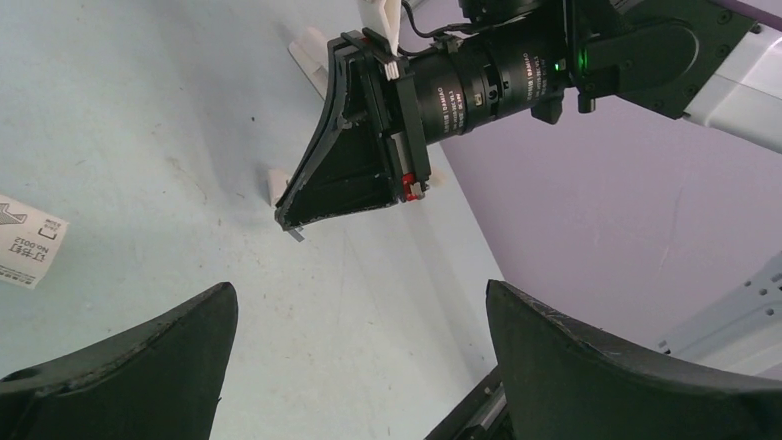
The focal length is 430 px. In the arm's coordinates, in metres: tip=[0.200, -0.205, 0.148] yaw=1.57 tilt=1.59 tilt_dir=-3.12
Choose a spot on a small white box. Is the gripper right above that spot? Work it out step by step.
Small white box: pixel (2, 237)
Spot straight below the gripper: (148, 398)
Gap right in the image ~ -0.092 m
Gap up in the image ~ 0.040 m
Image right, in the arm's axes = (cos(yaw), sin(yaw)) = (cos(1.57), sin(1.57)) = (0.001, 1.000)
Image up, in the arm's axes = (-sin(yaw), cos(yaw)) = (-1.000, 0.001)
Move = gap right * image right + gap up * image up = -0.092 * (0.001, 1.000) + 0.040 * (-1.000, 0.001) = (-0.040, -0.092) m
Target = tip + move = (0.200, -0.205) + (-0.040, -0.092) = (0.160, -0.297) m
Length of the move = sqrt((-0.040)**2 + (-0.092)**2) = 0.100 m
Lined up (within 0.02 m)? 0.100 >= 0.02, so no
